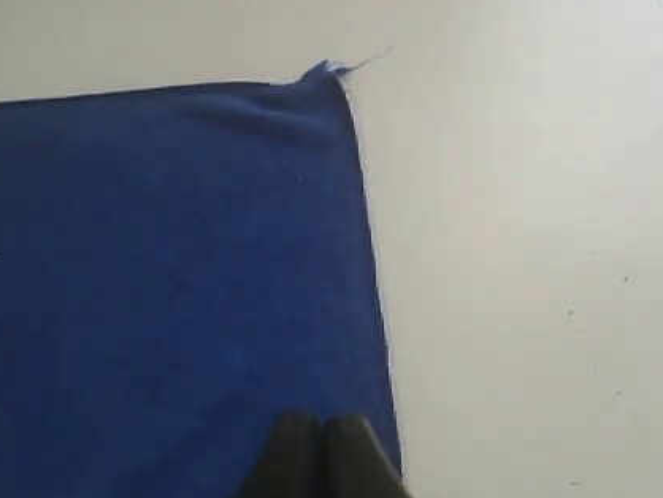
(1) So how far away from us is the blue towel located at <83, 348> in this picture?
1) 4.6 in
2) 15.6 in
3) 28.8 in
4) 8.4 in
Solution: 2) 15.6 in
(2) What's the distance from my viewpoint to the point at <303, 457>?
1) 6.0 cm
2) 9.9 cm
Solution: 2) 9.9 cm
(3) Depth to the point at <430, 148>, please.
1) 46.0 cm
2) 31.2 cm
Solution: 1) 46.0 cm
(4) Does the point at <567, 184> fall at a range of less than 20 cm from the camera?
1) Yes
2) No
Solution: 2) No
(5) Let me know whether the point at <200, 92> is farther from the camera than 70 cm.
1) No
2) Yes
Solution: 1) No
